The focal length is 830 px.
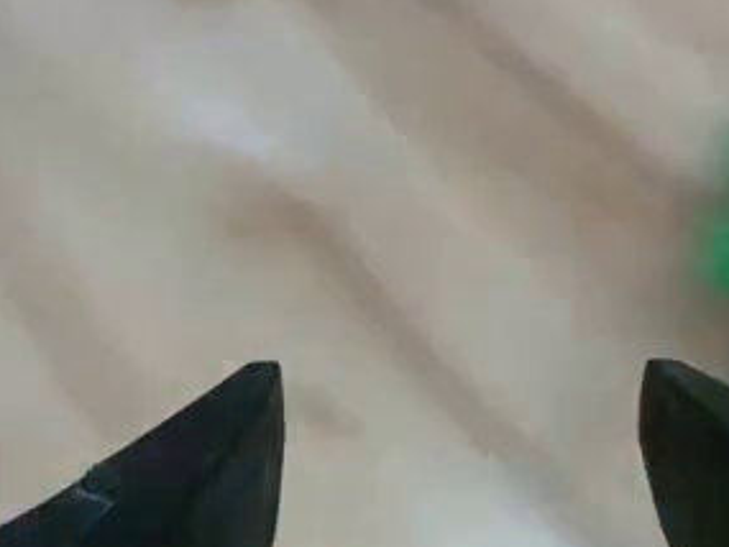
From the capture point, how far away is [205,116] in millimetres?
352

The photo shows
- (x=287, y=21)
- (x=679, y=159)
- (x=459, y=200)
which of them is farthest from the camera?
(x=287, y=21)

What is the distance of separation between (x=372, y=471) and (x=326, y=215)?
98 millimetres

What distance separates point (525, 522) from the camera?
0.910 feet

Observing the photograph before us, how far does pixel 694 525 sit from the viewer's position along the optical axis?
9.0cm

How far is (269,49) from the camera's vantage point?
0.346m

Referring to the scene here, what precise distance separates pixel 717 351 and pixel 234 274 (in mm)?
182

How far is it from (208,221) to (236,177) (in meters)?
0.021

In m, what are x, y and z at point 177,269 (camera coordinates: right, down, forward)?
(-0.076, -0.002, 0.344)

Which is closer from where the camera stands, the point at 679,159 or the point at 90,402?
the point at 679,159

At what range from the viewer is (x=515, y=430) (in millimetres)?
284

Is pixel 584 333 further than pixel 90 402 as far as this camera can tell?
No

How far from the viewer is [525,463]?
0.281 m

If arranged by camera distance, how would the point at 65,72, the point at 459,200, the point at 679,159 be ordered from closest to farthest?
the point at 679,159, the point at 459,200, the point at 65,72

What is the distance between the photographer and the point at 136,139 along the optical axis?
36.3 cm

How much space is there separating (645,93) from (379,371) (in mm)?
137

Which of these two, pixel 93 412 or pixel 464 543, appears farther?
pixel 93 412

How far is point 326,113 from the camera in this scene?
1.087ft

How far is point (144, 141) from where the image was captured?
0.361 m

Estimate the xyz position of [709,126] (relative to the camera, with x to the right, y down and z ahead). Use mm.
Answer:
(117, -50, 276)

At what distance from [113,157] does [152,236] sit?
0.043m

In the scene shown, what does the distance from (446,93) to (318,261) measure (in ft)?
0.264

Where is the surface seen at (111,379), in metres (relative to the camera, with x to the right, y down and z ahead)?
(-0.104, 0.043, 0.347)
